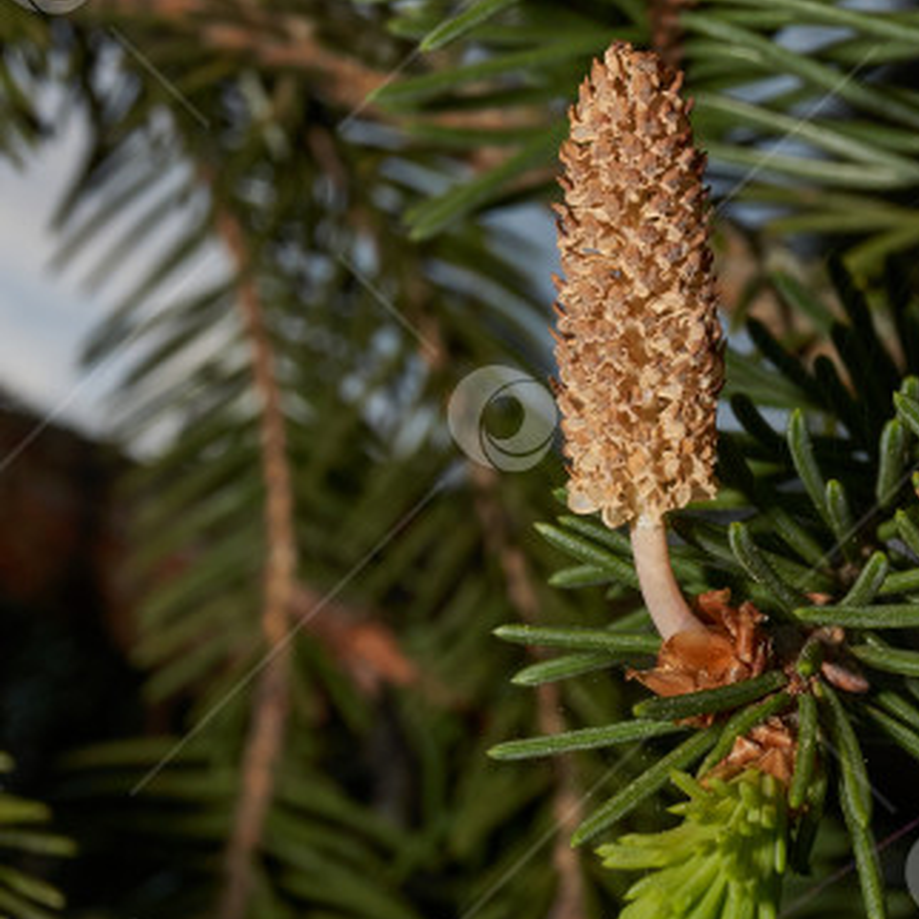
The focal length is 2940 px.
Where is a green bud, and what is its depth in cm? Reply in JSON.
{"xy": [700, 891], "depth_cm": 15.9}
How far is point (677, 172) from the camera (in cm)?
16.1
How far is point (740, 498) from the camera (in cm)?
18.1
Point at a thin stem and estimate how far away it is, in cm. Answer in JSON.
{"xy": [660, 580], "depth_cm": 16.4}
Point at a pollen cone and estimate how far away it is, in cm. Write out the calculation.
Location: (637, 295)
Endpoints: (632, 49), (643, 518)
Size in pixels = sqrt((643 - 632)**2 + (518 - 49)**2) = 469 px
Actual size ~ 2.6 cm
Distance = focal length * actual size / size in pixels = 2940 * 2.6 / 469 = 16.3 cm
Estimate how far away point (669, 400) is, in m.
0.16
